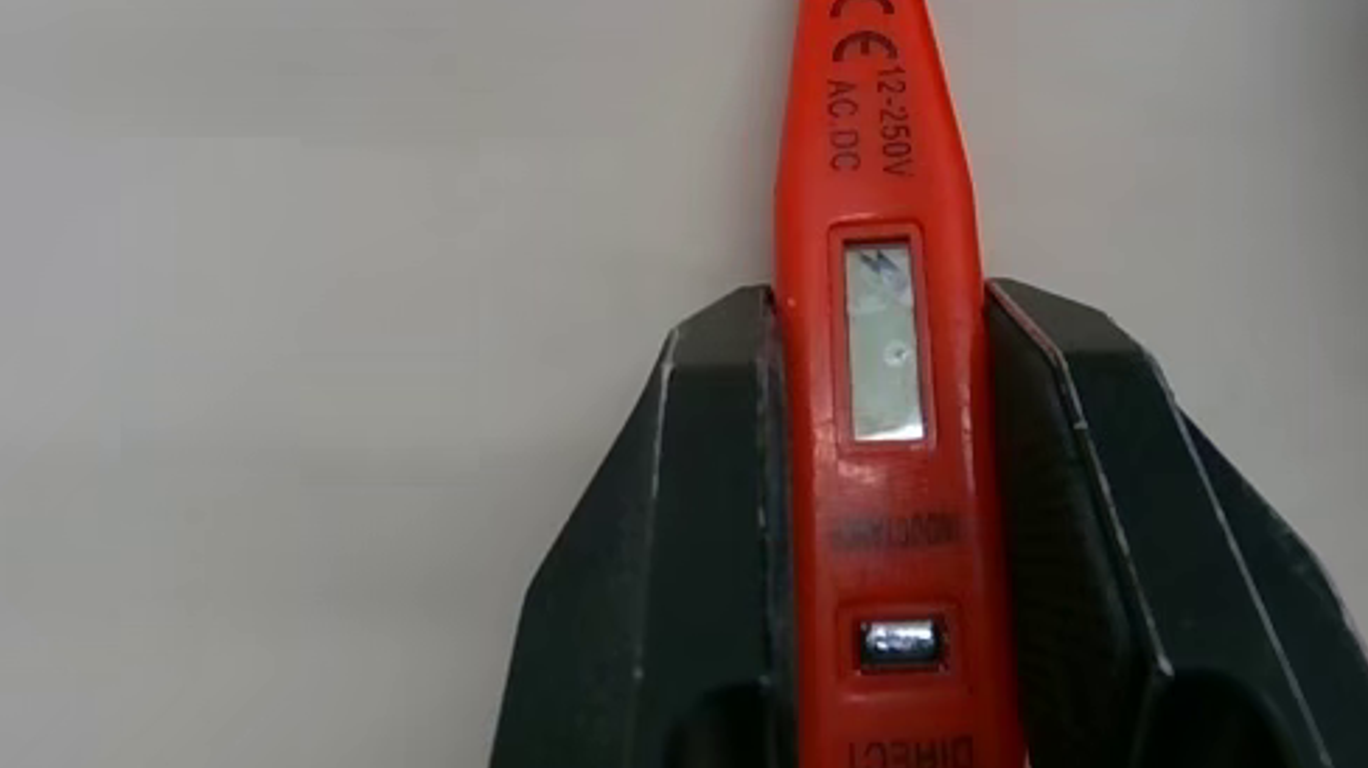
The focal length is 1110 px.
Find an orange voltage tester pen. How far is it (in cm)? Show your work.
Location: (876, 186)
Opposite edges: (774, 326), (985, 317)
Apparent size = sqrt((985 - 774)**2 + (326 - 317)**2) = 211 px
Actual size ~ 1.7 cm
Depth = focal length * actual size / apparent size = 1110 * 1.7 / 211 = 8.9 cm
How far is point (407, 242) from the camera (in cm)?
10.4
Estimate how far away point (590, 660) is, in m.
0.06
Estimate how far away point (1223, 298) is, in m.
0.10
